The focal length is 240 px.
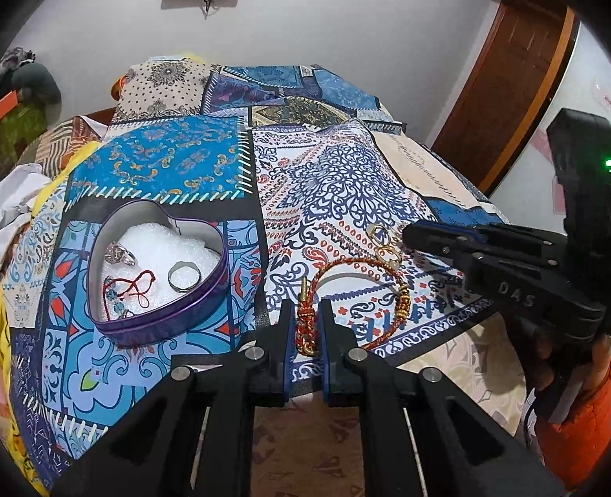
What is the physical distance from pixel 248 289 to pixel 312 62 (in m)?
1.561

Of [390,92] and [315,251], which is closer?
[315,251]

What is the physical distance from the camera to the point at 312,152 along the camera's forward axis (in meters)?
0.259

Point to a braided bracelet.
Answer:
(358, 292)

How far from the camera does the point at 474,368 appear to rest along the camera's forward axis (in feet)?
0.316

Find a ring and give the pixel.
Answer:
(184, 277)

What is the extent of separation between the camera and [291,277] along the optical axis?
0.137m

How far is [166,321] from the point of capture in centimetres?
11.6

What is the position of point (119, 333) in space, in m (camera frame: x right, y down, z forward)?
(-0.105, 0.048, 0.100)

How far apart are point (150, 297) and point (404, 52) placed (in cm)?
195.3

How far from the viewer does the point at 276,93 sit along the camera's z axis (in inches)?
22.40

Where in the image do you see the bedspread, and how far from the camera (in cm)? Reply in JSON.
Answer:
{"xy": [326, 182], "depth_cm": 19.7}

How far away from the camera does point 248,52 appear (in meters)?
1.013

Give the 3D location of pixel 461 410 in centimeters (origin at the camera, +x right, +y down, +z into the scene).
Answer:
(4.5, 4.7, 4.7)

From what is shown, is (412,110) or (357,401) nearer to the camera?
(357,401)

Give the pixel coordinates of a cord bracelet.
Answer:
(128, 287)

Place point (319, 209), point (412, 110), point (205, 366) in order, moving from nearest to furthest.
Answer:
point (205, 366), point (319, 209), point (412, 110)

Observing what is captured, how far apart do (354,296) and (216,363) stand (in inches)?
3.48

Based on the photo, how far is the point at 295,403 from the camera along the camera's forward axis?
86 millimetres

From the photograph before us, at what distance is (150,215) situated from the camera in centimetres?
15.3

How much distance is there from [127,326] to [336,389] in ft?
0.371

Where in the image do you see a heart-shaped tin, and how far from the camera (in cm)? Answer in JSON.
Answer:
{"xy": [158, 269], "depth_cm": 13.2}
